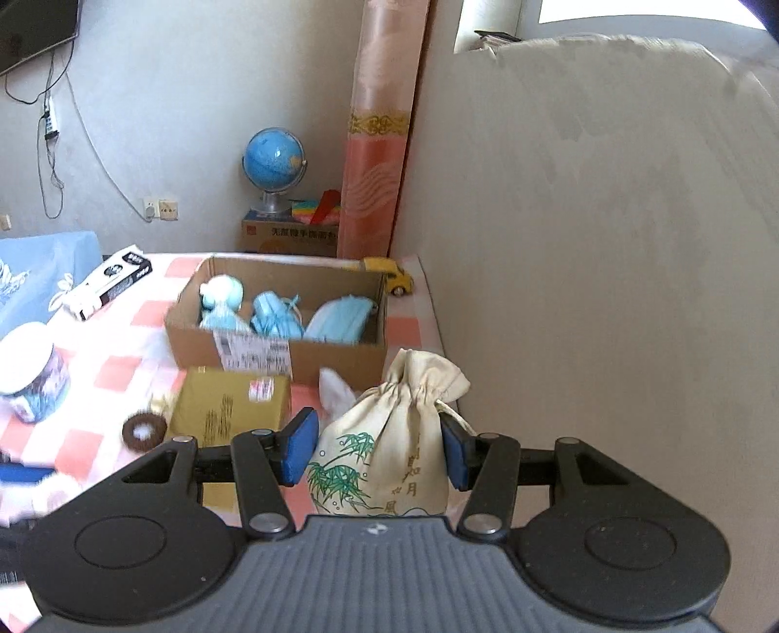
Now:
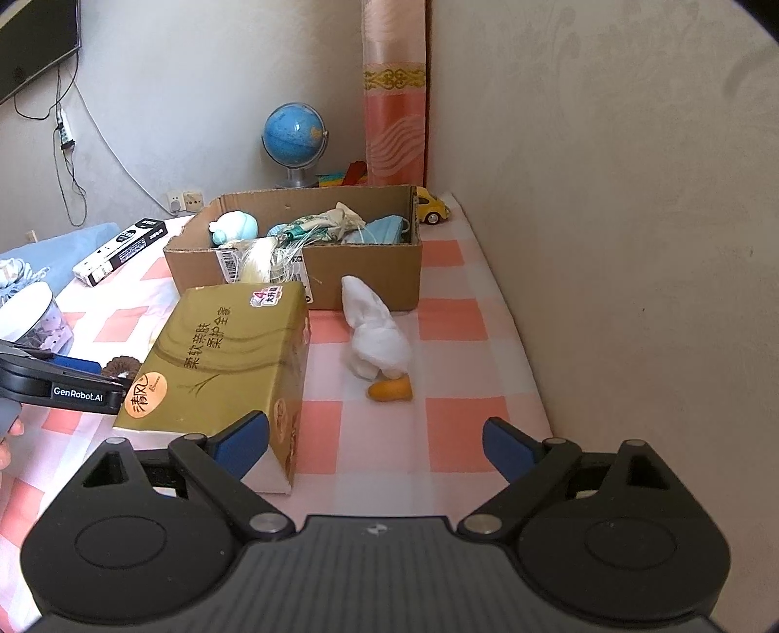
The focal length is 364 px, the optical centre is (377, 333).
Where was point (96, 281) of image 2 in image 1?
[86, 317]
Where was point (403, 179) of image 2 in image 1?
[373, 222]
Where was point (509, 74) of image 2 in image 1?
[487, 186]
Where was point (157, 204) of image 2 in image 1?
[132, 208]
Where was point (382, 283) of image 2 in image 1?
[352, 372]
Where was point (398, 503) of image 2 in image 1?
hidden
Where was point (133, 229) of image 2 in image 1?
[120, 263]
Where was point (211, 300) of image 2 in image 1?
[214, 384]
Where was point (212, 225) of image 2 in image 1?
[202, 287]
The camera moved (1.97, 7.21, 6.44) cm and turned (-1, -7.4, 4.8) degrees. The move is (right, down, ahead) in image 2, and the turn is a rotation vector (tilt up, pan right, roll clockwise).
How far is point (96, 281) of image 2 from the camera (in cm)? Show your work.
Same point in image 1: (86, 317)
Lens distortion: too large to triangulate
Depth: about 38.1 cm
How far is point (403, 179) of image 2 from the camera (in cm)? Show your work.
Same point in image 1: (373, 222)
Lens distortion: too large to triangulate
Depth: about 85.6 cm
